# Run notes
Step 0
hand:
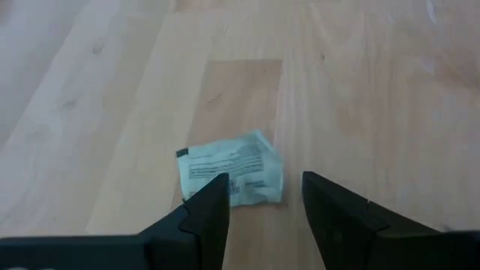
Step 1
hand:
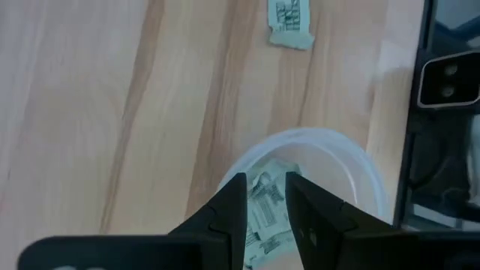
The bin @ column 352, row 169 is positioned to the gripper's right.
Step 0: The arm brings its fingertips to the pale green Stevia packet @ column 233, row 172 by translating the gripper 1.4 centimeters left, 0.4 centimeters up and 0.0 centimeters forward.
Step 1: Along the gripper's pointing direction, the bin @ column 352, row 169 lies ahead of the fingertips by 8.1 centimeters.
